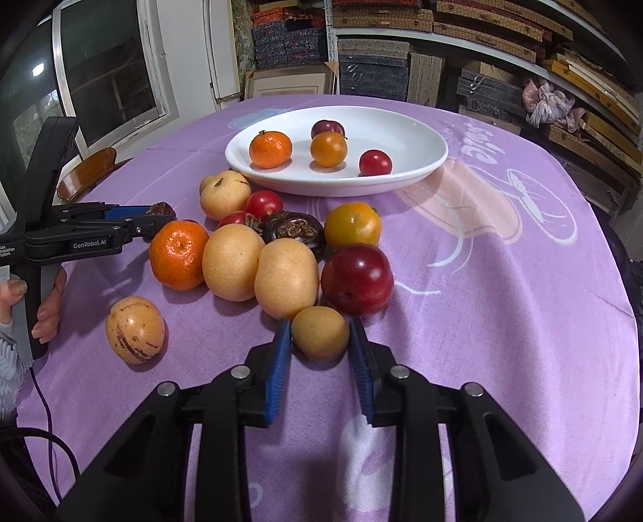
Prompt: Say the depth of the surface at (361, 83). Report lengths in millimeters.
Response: Somewhere near 1092 millimeters.

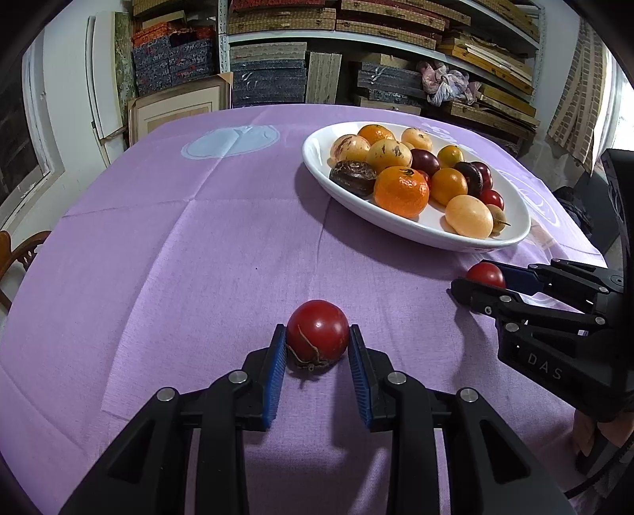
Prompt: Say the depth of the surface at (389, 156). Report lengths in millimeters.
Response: Somewhere near 194 millimeters.

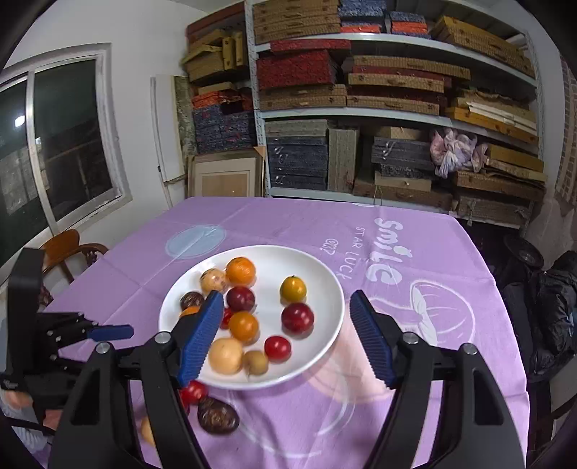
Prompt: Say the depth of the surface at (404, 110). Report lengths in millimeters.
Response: Somewhere near 921 millimeters.

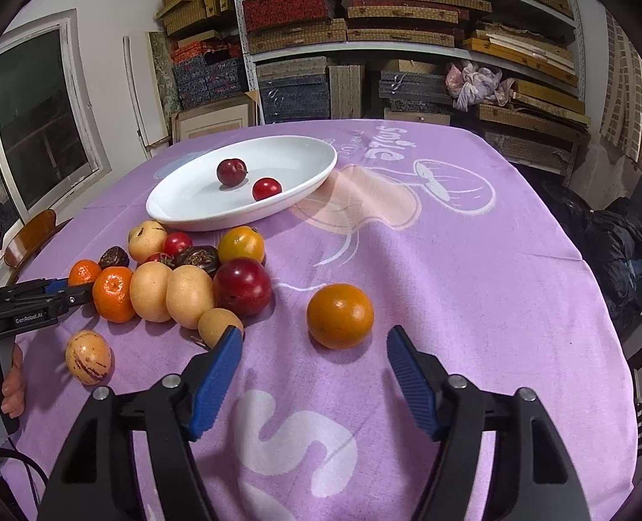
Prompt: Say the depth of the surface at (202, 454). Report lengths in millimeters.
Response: Somewhere near 103 millimeters.

